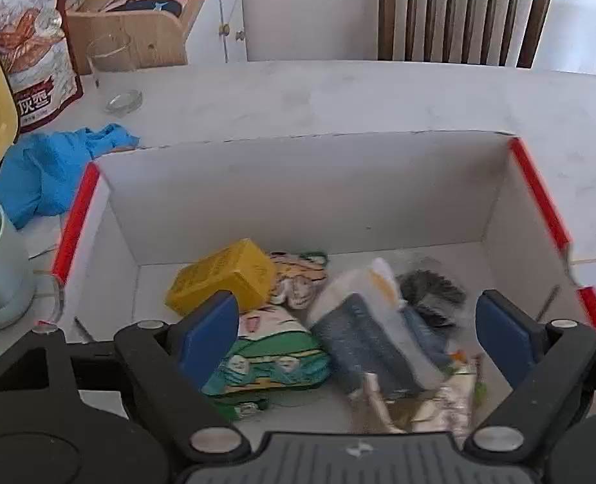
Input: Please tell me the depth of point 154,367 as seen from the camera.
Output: I'd estimate 8.4 centimetres.
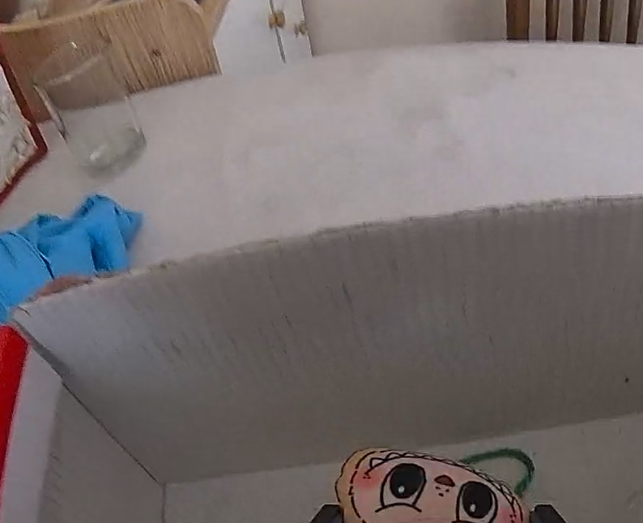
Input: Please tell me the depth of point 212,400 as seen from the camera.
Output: I'd estimate 18.4 centimetres.
